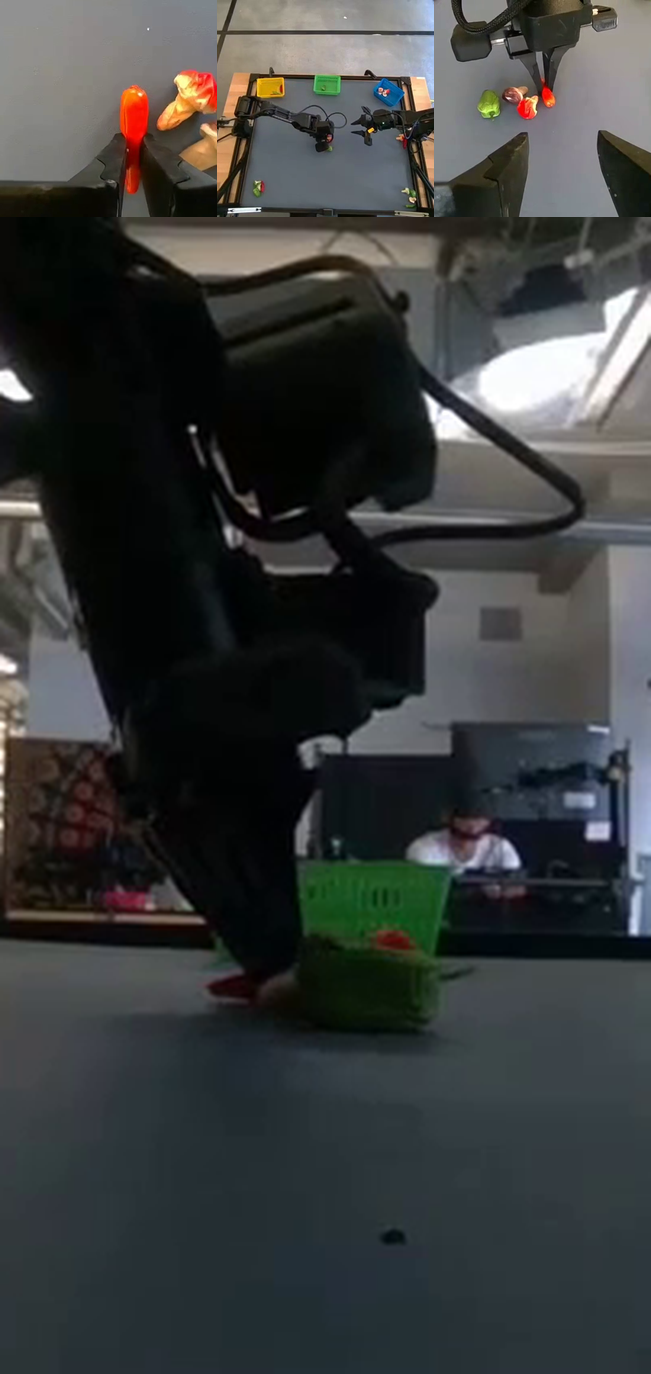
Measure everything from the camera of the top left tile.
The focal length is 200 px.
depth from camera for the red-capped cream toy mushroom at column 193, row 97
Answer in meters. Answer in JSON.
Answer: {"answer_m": 0.089}
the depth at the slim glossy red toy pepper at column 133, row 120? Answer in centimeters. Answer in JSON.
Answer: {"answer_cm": 9.8}
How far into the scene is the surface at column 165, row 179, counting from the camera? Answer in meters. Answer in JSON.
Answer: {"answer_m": 0.064}
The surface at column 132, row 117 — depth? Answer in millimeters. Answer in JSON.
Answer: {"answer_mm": 98}
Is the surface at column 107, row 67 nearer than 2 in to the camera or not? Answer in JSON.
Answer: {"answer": false}
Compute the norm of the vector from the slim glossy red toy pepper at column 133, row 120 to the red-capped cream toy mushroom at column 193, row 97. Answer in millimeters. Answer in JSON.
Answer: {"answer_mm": 29}
